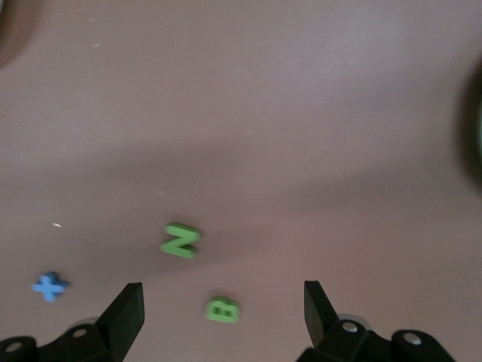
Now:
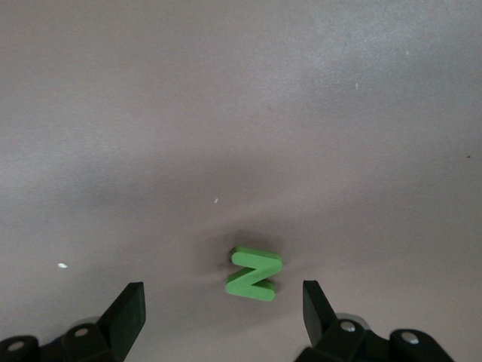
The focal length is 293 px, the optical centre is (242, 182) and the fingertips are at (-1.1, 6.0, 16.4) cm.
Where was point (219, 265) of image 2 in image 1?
[159, 232]
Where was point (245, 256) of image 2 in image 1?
[175, 228]
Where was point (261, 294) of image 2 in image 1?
[184, 253]
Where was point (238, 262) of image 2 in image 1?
[169, 232]
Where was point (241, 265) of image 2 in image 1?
[172, 234]
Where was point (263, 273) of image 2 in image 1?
[186, 240]
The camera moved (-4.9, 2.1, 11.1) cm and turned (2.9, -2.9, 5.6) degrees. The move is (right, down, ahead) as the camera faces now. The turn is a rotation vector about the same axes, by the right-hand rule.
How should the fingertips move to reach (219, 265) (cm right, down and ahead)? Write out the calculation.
In image 1: (159, 232)
Lens distortion: small
With the camera's turn undone = (159, 232) rotated by (-2.9, 2.9, -5.6) degrees = (180, 254)
Shift in x = 180 - 219 = -39 px
Pixels from centre = 180 - 242 = -62 px
Depth = (focal length · move right - pixels from centre · move ahead) / shift = (293 · (-4.9) - (-62) · 11.1) / (-39) = (-1435.7 - (-688.2)) / (-39) = -747.5 / (-39) = 19.2 cm
Right of the camera = (x - centre x) · depth / focal length = (219 - 242) · 19.2 / 293 = -1.5 cm
Down from the camera = (y - centre y) · depth / focal length = (265 - 182) · 19.2 / 293 = 5.4 cm
Offset = (right, down, depth) - fingertips = (-1.5, 5.4, 19.2) - (-1.1, 6.0, 16.4) = (-0.4, -0.6, 2.8) cm
Would the fingertips close on that exact spot? no
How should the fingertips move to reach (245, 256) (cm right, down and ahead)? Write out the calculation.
In image 1: (175, 228)
Lens distortion: small
With the camera's turn undone = (175, 228) rotated by (-2.9, 2.9, -5.6) degrees = (195, 248)
Shift in x = 195 - 245 = -50 px
Pixels from centre = 195 - 242 = -47 px
Depth = (focal length · move right - pixels from centre · move ahead) / shift = (293 · (-4.9) - (-47) · 11.1) / (-50) = (-1435.7 - (-521.7)) / (-50) = -914 / (-50) = 18.3 cm
Right of the camera = (x - centre x) · depth / focal length = (245 - 242) · 18.3 / 293 = 0.2 cm
Down from the camera = (y - centre y) · depth / focal length = (256 - 182) · 18.3 / 293 = 4.6 cm
Offset = (right, down, depth) - fingertips = (0.2, 4.6, 18.3) - (-1.1, 6.0, 16.4) = (1.3, -1.4, 1.9) cm
Would the fingertips close on that exact spot? no
